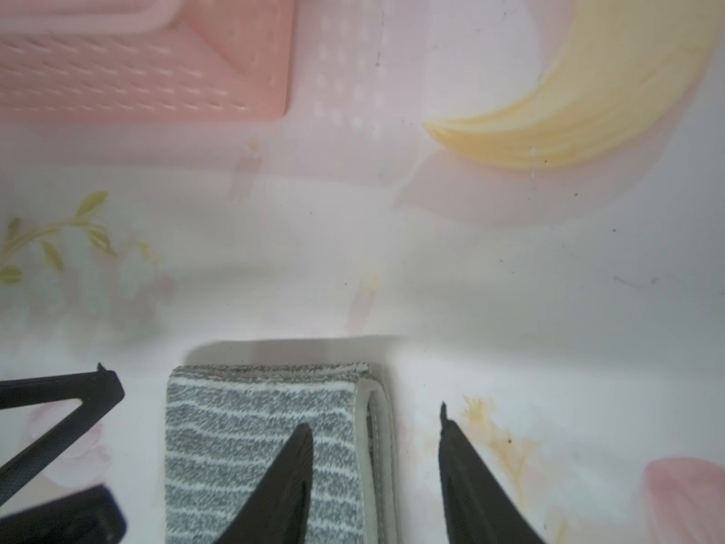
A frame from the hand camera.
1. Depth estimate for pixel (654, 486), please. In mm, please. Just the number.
133
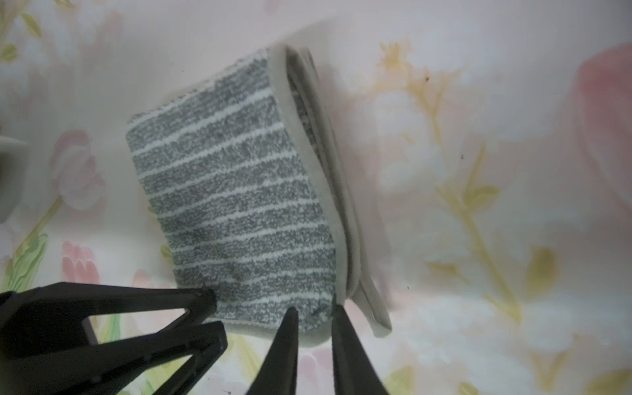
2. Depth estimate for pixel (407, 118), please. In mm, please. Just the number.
114
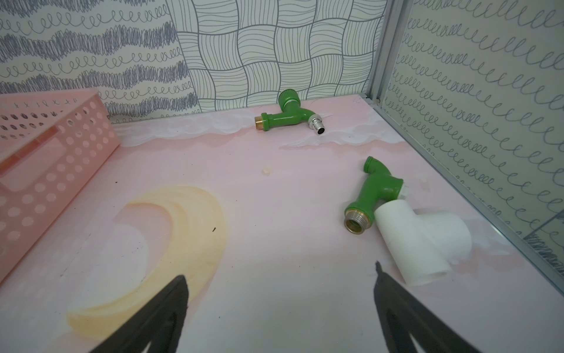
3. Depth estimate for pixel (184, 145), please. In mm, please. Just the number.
336
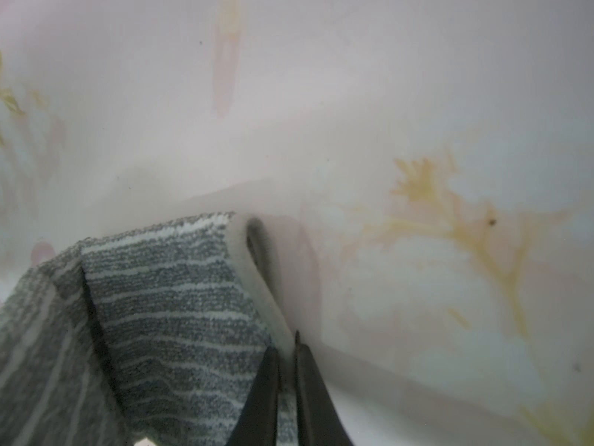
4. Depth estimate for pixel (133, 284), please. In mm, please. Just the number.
110
